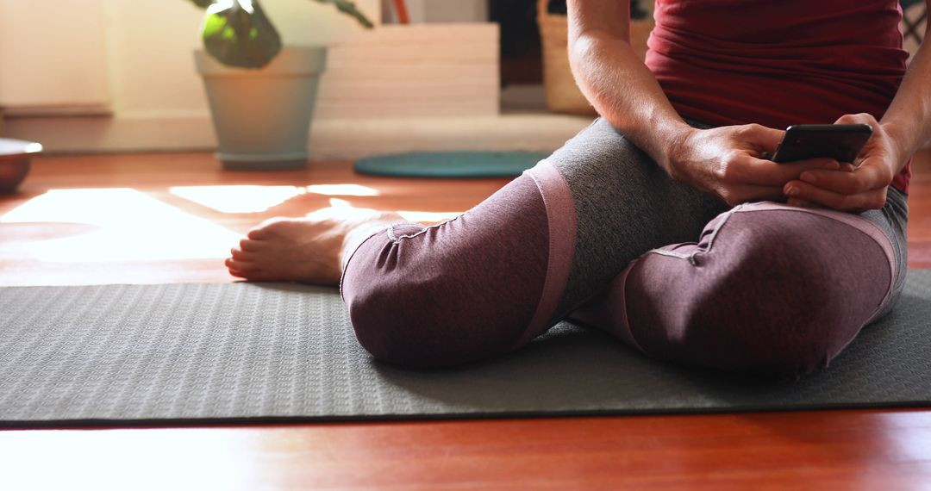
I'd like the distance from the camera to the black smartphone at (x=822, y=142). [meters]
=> 1.893 m
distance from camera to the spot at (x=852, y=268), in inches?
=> 75.5 in
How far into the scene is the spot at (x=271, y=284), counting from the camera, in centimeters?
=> 258.5 cm
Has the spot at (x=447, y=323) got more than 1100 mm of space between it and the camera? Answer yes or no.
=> Yes
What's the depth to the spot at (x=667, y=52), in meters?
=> 2.296 m
